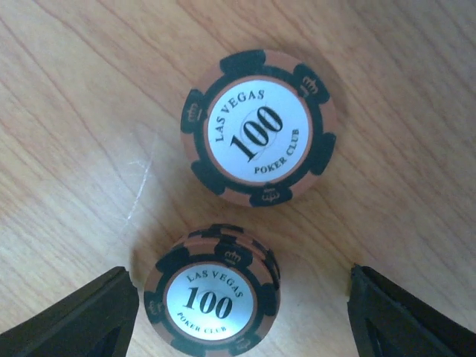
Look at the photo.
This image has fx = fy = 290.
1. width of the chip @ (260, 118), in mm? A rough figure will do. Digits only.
39
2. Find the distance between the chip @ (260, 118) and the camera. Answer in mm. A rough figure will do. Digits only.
73
